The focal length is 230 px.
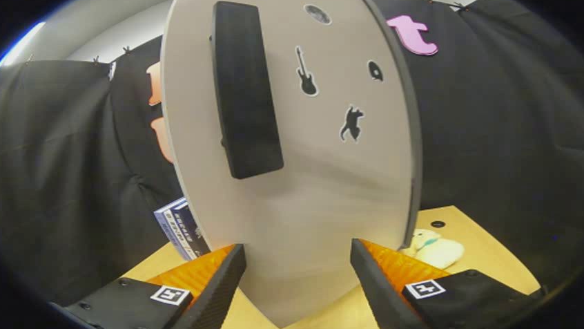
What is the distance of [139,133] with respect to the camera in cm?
99.7

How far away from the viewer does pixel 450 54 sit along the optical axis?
30.10 inches

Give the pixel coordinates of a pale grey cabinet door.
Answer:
(324, 188)

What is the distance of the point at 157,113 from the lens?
98.2cm

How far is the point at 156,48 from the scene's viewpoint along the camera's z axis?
3.064 ft

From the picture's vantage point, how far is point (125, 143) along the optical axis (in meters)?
0.989

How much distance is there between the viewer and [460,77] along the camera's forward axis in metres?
0.777

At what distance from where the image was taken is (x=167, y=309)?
6.2 cm

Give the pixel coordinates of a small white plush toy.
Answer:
[435,249]

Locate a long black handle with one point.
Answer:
[246,88]

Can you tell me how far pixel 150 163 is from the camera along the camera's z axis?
103.1 centimetres
